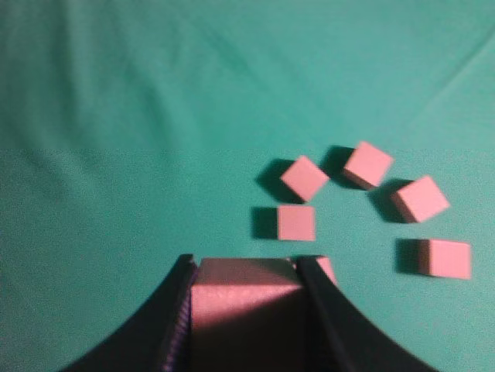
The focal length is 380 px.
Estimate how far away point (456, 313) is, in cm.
33.8
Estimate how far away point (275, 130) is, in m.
0.380
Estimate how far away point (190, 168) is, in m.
0.382
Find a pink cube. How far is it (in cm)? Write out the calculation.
Location: (368, 163)
Opposite edges: (357, 183), (377, 149)
Size in pixels = √((377 − 357)² + (183 − 149)²) = 39 px
True size ≈ 3.6 cm
Distance from the camera = focal length × true size / size in pixels = 380 × 3.6 / 39 = 35.1 cm
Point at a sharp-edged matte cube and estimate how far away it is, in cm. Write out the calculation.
Location: (445, 259)
Opposite edges: (443, 276), (447, 240)
Size in pixels = √((447 − 443)² + (276 − 240)²) = 36 px
True size ≈ 3.0 cm
Distance from the camera = focal length × true size / size in pixels = 380 × 3.0 / 36 = 31.7 cm
